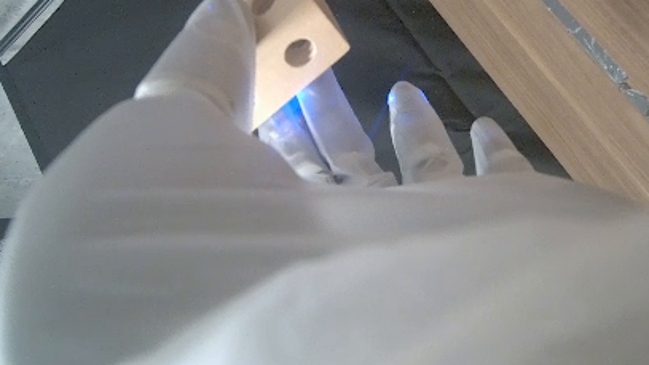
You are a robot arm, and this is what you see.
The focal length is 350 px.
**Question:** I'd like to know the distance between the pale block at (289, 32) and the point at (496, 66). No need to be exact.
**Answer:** approximately 40 cm

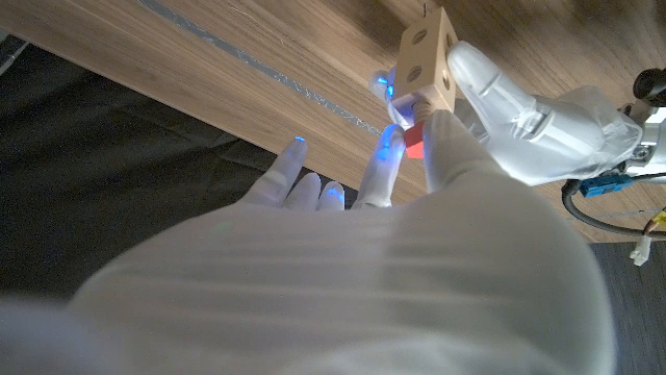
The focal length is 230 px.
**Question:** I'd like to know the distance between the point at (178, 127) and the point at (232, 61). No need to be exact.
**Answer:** approximately 25 cm

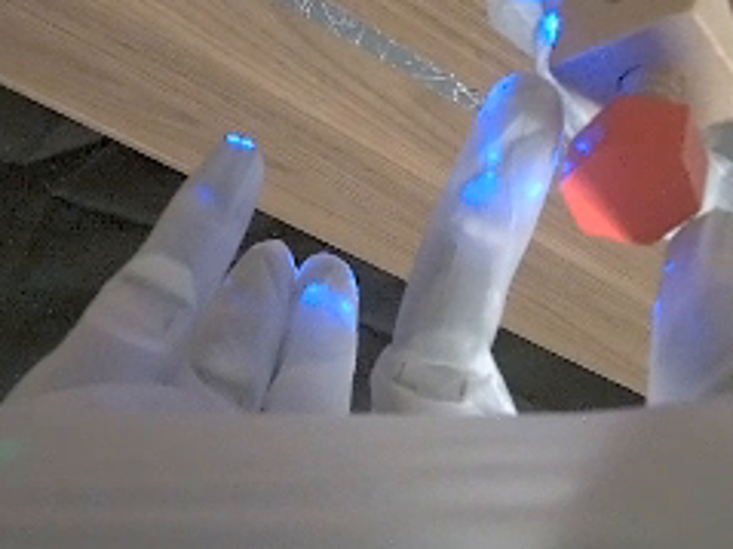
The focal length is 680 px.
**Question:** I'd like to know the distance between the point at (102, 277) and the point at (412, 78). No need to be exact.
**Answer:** approximately 30 cm

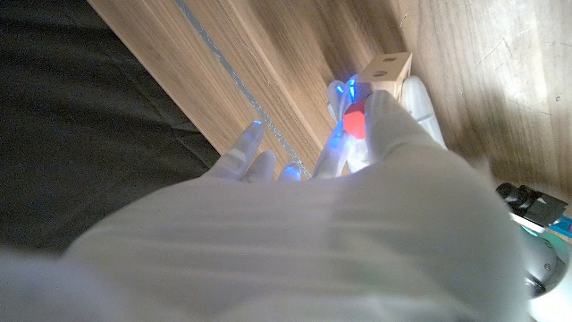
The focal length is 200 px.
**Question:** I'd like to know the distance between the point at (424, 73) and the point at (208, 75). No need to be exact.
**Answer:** approximately 39 cm

